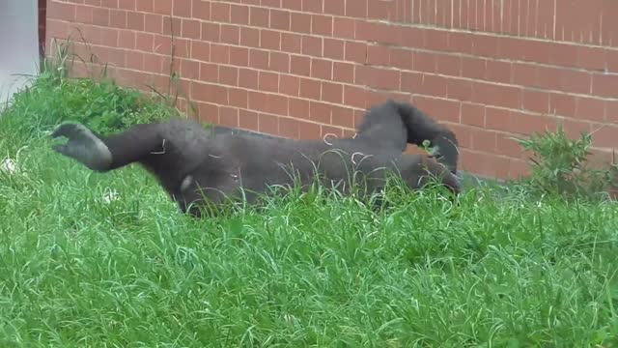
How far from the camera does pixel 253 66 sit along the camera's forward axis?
2111 centimetres

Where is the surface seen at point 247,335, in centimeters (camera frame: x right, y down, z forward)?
(-22, 57, 1023)

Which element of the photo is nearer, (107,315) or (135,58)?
(107,315)

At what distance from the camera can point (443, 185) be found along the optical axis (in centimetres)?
1356

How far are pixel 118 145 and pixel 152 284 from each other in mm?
1832

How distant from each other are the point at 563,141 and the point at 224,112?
233 inches

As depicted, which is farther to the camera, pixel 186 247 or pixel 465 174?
pixel 465 174

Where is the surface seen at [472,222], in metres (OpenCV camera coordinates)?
(0.68, 0.20, 12.09)

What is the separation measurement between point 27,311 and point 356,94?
8363 mm

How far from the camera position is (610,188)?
15898mm

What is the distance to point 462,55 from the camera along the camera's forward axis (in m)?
17.9

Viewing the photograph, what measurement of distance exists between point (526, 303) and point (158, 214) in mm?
4091

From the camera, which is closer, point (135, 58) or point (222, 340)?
point (222, 340)

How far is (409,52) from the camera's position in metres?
18.6

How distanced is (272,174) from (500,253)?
102 inches

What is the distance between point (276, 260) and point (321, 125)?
842cm

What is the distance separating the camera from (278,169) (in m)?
13.6

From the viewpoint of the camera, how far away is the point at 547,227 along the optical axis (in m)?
11.9

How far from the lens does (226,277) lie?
448 inches

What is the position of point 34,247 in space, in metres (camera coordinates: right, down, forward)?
(-1.23, 0.33, 12.94)

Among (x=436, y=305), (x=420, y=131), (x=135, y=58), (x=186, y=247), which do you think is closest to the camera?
(x=436, y=305)

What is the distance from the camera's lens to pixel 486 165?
58.4ft

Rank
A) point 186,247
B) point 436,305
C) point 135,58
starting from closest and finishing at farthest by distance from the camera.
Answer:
point 436,305 < point 186,247 < point 135,58
